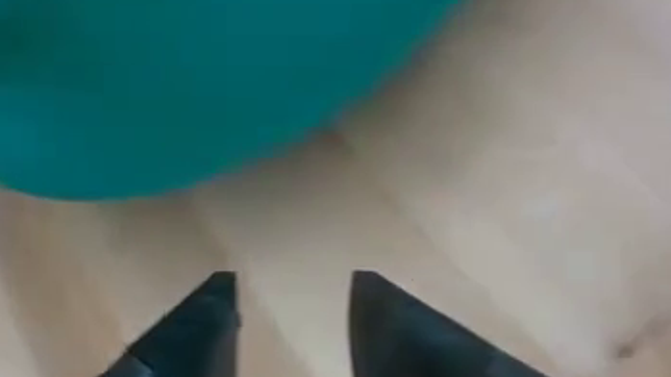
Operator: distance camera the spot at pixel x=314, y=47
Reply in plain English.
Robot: In this image, the depth of the spot at pixel x=314, y=47 is roughly 17.9 cm.
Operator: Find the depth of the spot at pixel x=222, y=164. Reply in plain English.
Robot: The spot at pixel x=222, y=164 lies at roughly 16.4 cm from the camera.
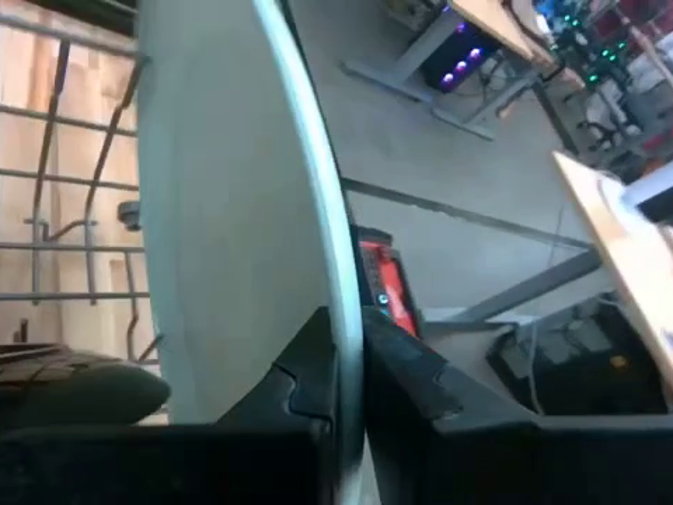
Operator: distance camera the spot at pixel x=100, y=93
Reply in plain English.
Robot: In this image, the depth of the spot at pixel x=100, y=93 is roughly 44.9 cm.
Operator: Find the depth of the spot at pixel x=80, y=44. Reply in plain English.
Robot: The spot at pixel x=80, y=44 lies at roughly 22.5 cm from the camera.
